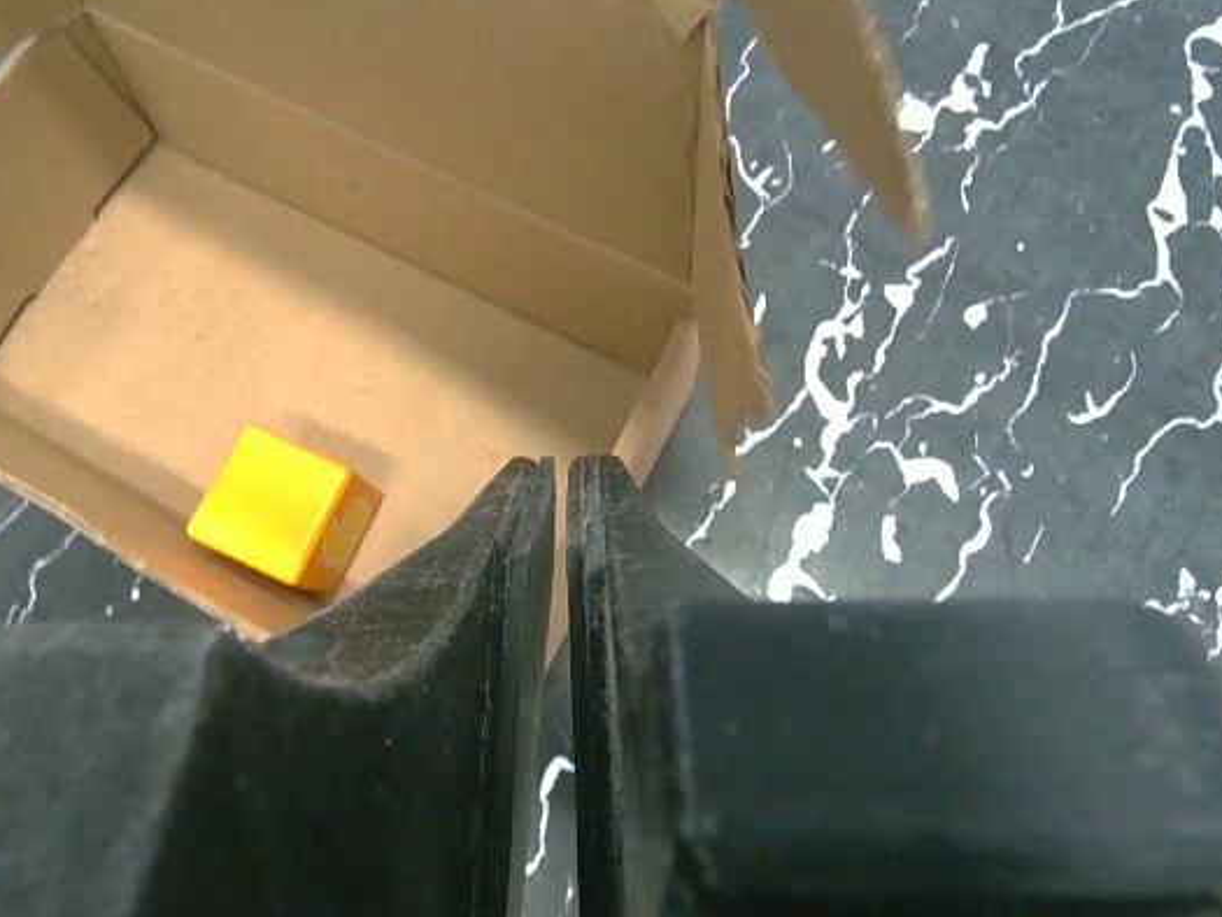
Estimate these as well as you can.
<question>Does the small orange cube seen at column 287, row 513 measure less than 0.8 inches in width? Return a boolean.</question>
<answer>False</answer>
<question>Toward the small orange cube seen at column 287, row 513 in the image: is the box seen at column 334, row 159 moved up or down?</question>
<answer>down</answer>
